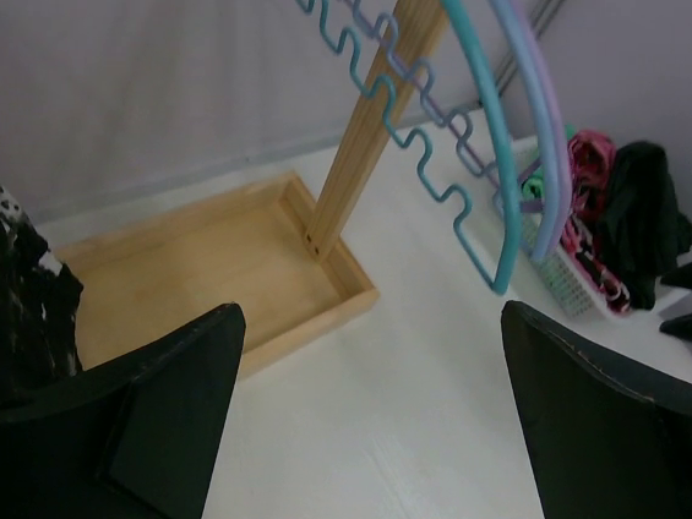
Query: From this vantage point, how far off is the point at (50, 318) in cm?
Result: 41.6 centimetres
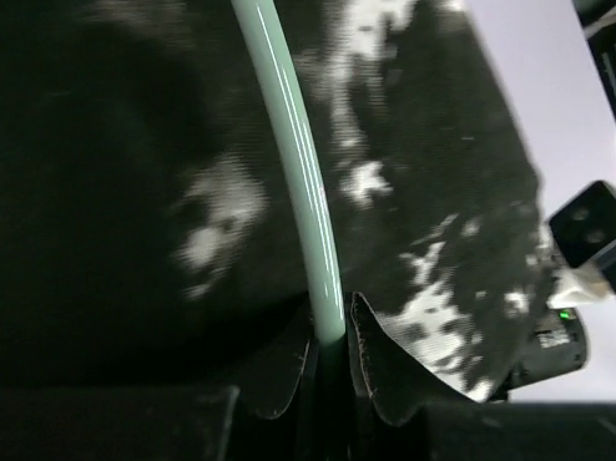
Query: From this vantage point, how far off is the point at (580, 15) in cm?
Result: 232.5 centimetres
